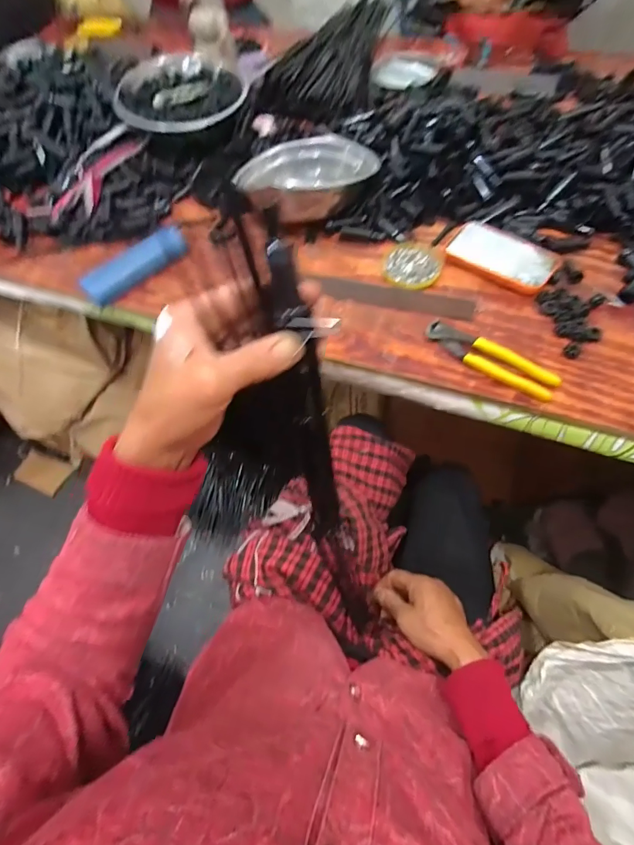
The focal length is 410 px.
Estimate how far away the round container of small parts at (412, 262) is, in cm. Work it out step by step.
Edges: (383, 265), (442, 265)
Real size across the view ~ 8.6 cm
Size in pixels = 442 - 383 = 59 px
Distance = focal length * real size / size in pixels = 410 * 8.6 / 59 = 59.8 cm
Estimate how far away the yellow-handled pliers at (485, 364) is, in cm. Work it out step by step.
Edges: (427, 328), (552, 390)
Real size across the view ~ 17.4 cm
Size in pixels = sqrt((552 - 427)**2 + (390 - 328)**2) = 140 px
Distance = focal length * real size / size in pixels = 410 * 17.4 / 140 = 51.0 cm
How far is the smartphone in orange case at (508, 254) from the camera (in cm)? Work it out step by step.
Edges: (453, 237), (550, 279)
Real size across the view ~ 14.8 cm
Size in pixels = sqrt((550 - 453)**2 + (279 - 237)**2) = 106 px
Distance = focal length * real size / size in pixels = 410 * 14.8 / 106 = 57.2 cm
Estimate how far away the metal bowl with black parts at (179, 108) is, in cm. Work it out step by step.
Edges: (112, 98), (246, 98)
Real size across the view ~ 24.1 cm
Size in pixels = 246 - 112 = 134 px
Distance = focal length * real size / size in pixels = 410 * 24.1 / 134 = 73.7 cm
